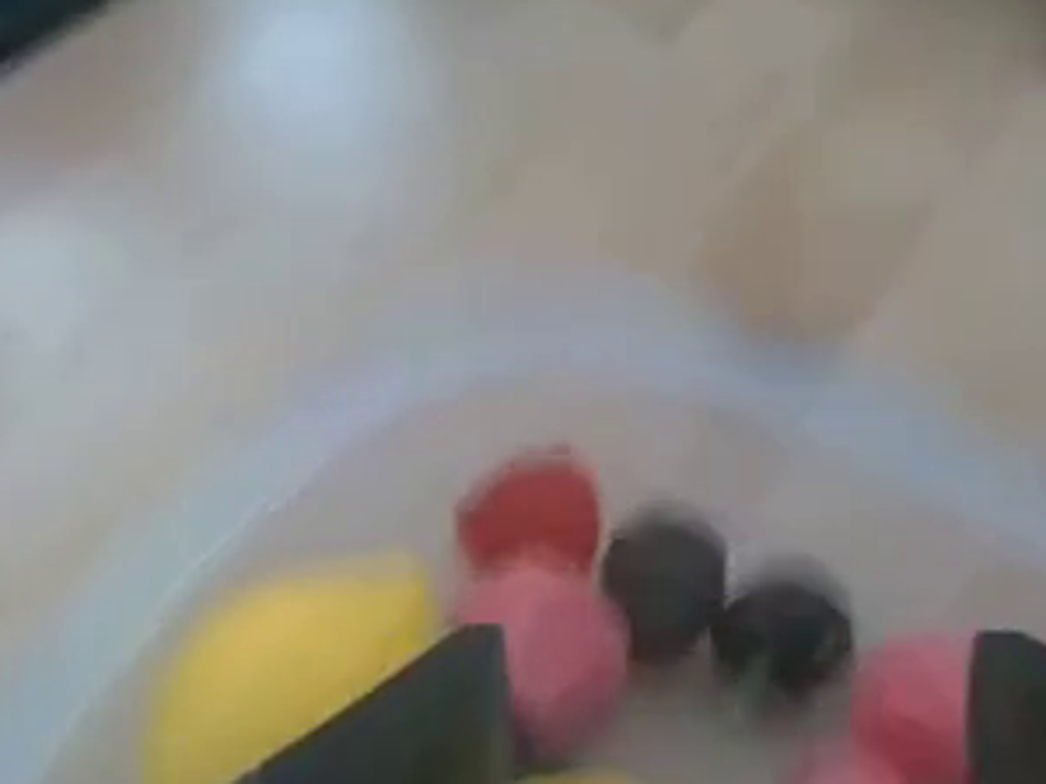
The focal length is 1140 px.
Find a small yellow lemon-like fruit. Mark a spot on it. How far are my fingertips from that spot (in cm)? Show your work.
Where the fingertips would meet: at (735, 720), depth ≈ 10.9 cm
Small yellow lemon-like fruit: at (320, 631), depth ≈ 17.1 cm
Forward = object depth - fingertip depth = 17.1 - 10.9 = 6.2 cm
Right of the fingertips ≈ -5.7 cm
Down from the fingertips ≈ -0.3 cm
Total distance = √(forward² + right² + down²) = √(6.2² + (-5.7)² + (-0.3)²) = 8.4 cm
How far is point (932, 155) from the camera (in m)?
0.32
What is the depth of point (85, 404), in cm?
24.9
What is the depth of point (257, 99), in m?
0.31
